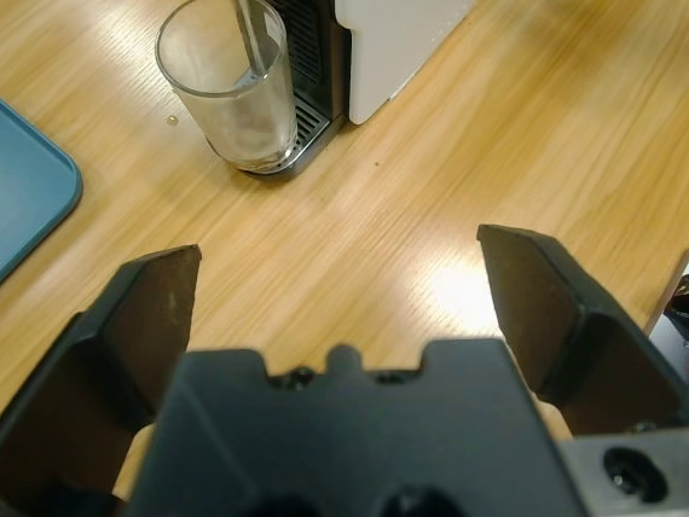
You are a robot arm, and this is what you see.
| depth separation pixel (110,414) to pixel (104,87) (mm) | 241 |
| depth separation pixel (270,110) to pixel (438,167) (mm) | 84 |
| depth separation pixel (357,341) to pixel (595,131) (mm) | 56 |
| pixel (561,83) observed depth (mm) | 332 |
